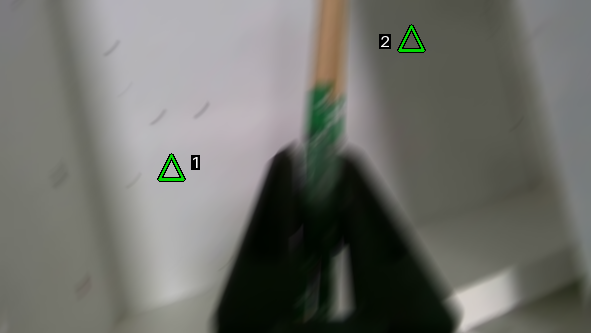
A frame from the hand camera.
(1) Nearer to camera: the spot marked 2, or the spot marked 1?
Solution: spot marked 1
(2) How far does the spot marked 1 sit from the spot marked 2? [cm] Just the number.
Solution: 23.9
